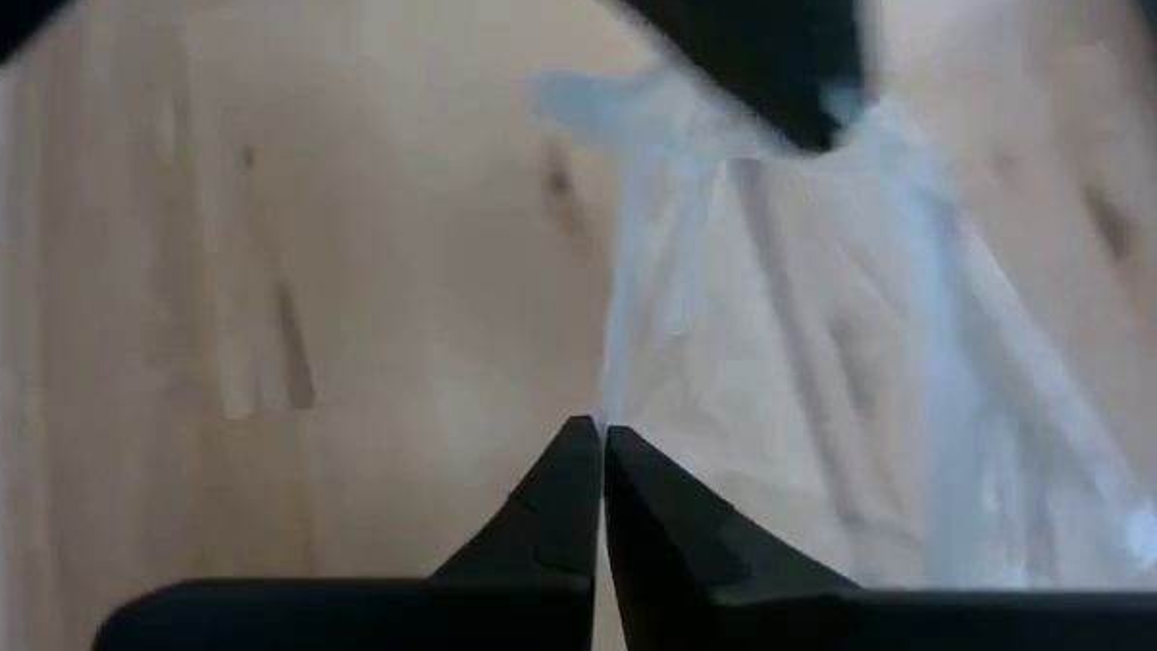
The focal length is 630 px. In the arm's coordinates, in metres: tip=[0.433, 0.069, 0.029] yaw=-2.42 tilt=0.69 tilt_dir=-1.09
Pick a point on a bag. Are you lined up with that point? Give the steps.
Bag: pixel (607, 384)
Where the gripper would land if lowered straight down: (562, 465)
Offset right in the image ≈ 0.011 m
Offset up in the image ≈ 0.018 m
Image right, in the arm's axes = (cos(yaw), sin(yaw)) = (cos(-2.42), sin(-2.42)) = (-0.751, -0.661)
Image up, in the arm's axes = (-sin(yaw), cos(yaw)) = (0.661, -0.751)
Move = offset right × image right + offset up × image up = 0.011 × (-0.751, -0.661) + 0.018 × (0.661, -0.751) = (0.004, -0.021) m
New position = tip + move = (0.433, 0.069) + (0.004, -0.021) = (0.437, 0.048) m
Distance to move = √(0.004² + (-0.021)²) = 0.021 m
Lined up (within 0.02 m)? 0.021 ≥ 0.02, so no
